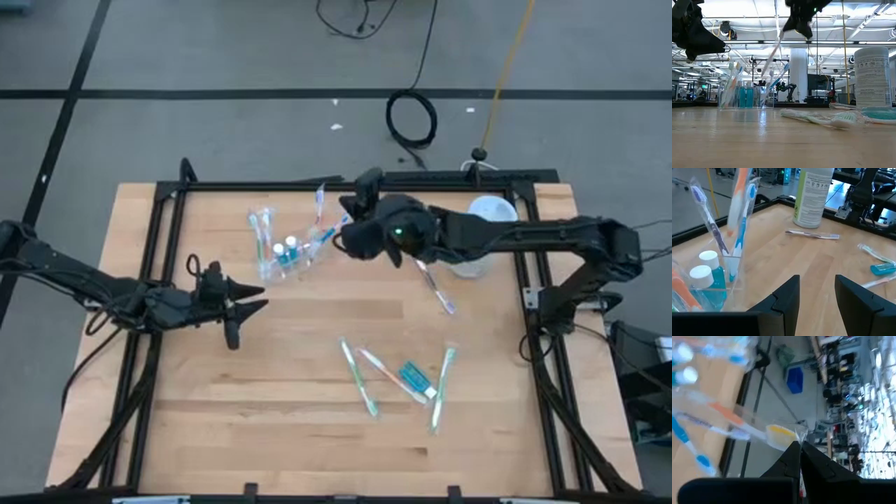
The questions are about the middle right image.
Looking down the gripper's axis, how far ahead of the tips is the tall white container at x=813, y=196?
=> 0.429 metres
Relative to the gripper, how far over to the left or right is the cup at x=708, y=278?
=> left by 0.126 metres
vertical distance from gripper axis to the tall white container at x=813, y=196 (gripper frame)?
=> up by 0.063 metres
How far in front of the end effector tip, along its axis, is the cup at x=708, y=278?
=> 0.066 metres
